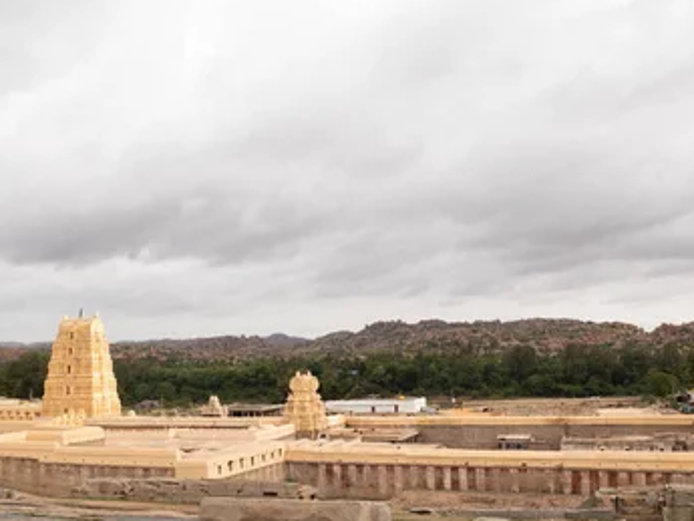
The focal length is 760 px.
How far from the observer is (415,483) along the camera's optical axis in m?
35.4

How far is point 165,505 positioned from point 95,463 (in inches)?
426

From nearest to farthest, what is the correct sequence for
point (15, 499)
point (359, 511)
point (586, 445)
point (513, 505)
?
point (359, 511) → point (15, 499) → point (513, 505) → point (586, 445)

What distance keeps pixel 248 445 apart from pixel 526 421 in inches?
873

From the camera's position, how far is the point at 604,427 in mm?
48930

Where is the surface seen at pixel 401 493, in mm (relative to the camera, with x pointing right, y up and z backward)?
(2558, -11019, -35444)

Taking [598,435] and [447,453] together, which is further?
[598,435]

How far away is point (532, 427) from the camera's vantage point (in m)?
50.2

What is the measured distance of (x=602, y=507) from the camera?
24.8 meters

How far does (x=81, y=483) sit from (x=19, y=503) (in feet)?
37.0

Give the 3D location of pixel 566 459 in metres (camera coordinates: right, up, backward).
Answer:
(9.63, -8.77, -33.05)

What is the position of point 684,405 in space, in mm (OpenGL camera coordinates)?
(31647, -13616, -70609)

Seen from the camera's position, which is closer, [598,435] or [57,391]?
[598,435]

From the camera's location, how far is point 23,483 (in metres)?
38.0

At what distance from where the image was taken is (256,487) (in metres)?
24.0

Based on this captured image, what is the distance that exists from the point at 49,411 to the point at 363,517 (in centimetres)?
5336

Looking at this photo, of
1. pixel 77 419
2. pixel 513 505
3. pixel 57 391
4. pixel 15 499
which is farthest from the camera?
pixel 57 391

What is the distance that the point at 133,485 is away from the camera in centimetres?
2923

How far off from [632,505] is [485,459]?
10285 mm

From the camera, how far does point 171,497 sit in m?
28.5

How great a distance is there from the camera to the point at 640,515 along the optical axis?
957 inches

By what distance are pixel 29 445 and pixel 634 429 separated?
3607 cm
